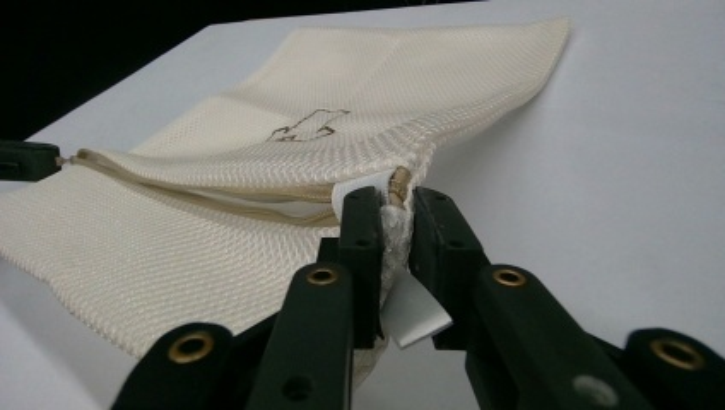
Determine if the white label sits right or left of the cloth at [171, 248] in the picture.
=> right
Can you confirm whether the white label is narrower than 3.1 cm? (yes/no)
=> yes
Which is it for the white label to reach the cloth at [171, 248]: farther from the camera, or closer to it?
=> farther
